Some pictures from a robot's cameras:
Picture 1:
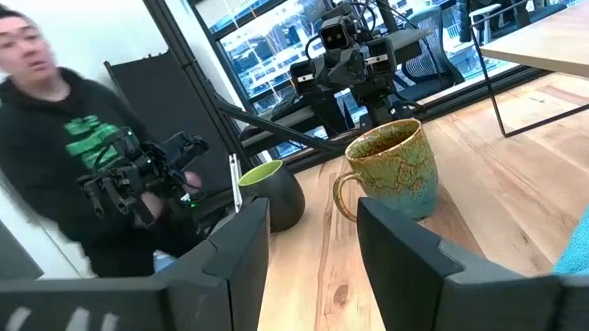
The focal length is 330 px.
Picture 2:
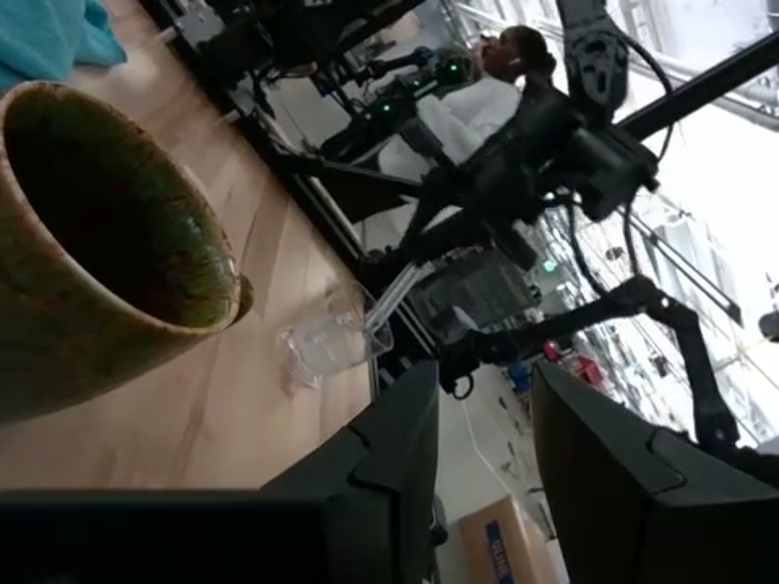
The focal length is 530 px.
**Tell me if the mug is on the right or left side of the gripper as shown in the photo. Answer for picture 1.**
Right.

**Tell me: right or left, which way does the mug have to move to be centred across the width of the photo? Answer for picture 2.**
Right.

